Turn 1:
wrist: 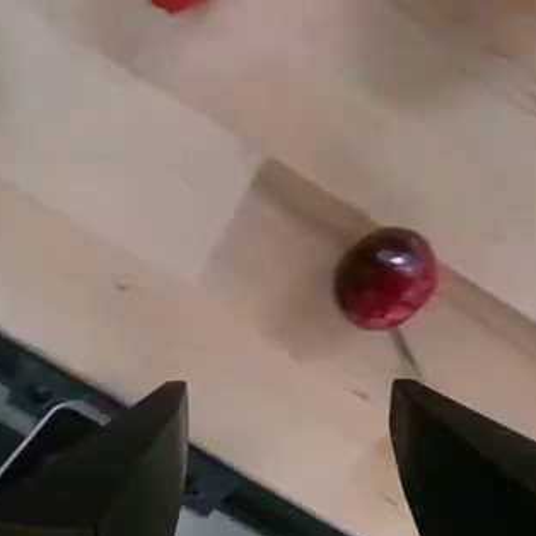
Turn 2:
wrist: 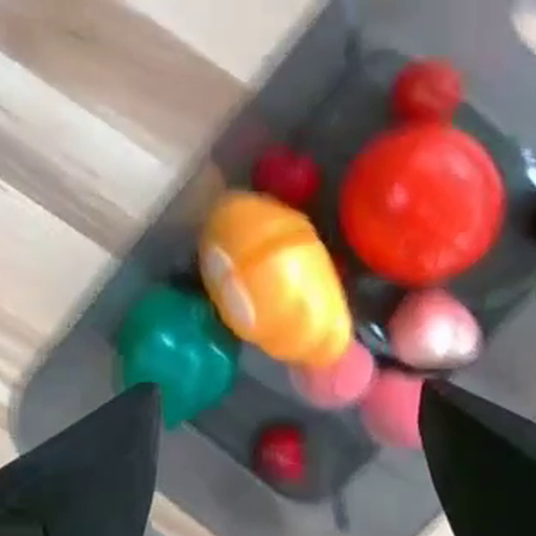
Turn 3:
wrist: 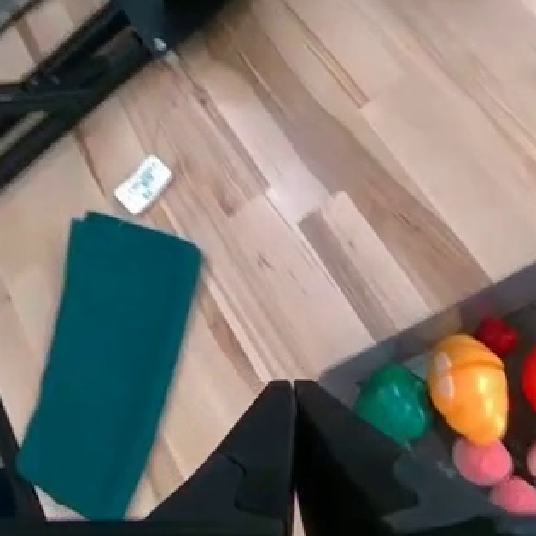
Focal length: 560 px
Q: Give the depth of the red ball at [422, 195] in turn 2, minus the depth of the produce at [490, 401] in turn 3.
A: -135 millimetres.
